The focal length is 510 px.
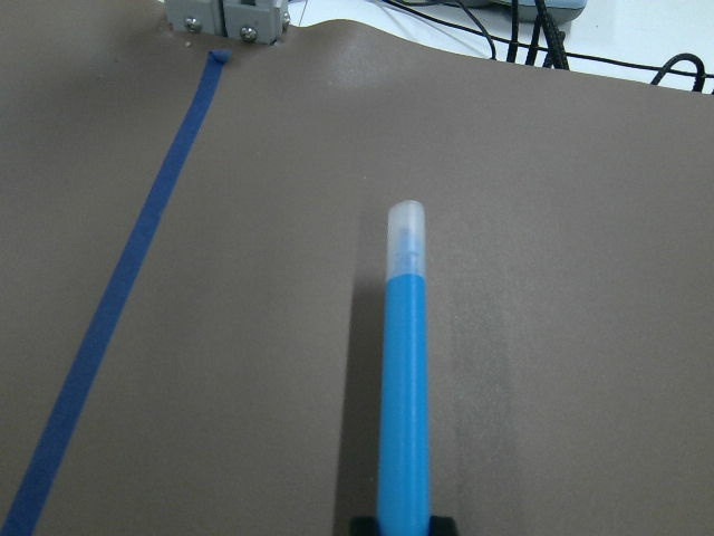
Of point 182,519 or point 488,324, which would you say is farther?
point 488,324

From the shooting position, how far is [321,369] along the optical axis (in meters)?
0.206

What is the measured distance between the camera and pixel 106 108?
275 mm

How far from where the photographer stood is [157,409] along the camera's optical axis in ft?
0.623

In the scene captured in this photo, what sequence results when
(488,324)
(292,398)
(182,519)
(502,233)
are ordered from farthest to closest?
(502,233) → (488,324) → (292,398) → (182,519)

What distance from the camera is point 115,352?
0.200 metres

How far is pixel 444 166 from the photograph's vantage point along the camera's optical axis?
27.6cm

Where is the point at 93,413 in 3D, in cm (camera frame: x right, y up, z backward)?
(-9.6, -5.4, -18.7)

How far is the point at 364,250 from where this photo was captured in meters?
0.241

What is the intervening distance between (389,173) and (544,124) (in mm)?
106

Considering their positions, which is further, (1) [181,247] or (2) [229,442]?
(1) [181,247]

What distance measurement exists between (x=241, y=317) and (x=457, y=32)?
44.8 cm

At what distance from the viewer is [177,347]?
20.4 cm

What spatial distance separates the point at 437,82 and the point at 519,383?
193 mm

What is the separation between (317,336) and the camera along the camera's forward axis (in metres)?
0.213

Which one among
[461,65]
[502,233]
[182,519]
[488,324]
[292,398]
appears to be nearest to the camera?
[182,519]

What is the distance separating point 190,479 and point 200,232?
108mm

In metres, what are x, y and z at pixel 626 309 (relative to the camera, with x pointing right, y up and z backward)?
(0.124, -0.020, -0.237)

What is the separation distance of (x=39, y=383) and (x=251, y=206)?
0.115 m

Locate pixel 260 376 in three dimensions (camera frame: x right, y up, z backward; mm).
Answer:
(-38, -43, -201)

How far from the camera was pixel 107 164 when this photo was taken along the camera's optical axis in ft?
0.832

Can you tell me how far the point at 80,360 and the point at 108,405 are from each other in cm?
2.3

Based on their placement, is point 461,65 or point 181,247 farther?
point 461,65
